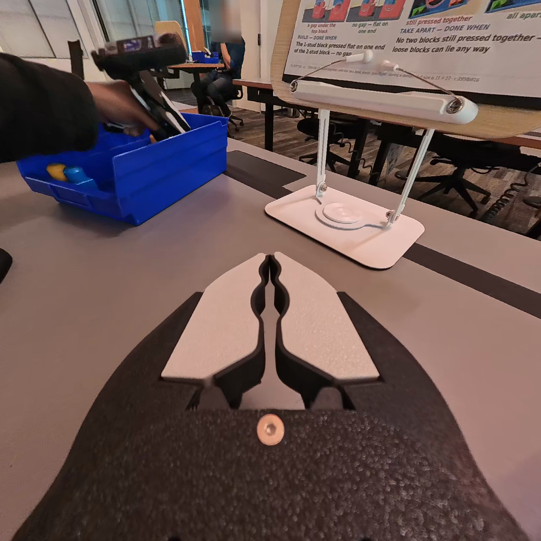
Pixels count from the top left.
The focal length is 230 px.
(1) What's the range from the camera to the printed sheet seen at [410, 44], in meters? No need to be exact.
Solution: Roughly 0.22 meters
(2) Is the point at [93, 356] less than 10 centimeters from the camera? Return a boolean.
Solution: False
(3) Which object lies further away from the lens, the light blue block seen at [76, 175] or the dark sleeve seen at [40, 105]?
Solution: The light blue block
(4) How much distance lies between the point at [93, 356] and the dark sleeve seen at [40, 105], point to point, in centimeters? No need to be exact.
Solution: Roughly 32 centimeters
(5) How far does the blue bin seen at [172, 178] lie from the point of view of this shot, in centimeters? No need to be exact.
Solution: Roughly 38 centimeters
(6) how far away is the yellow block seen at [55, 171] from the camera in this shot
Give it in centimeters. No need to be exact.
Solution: Roughly 36 centimeters
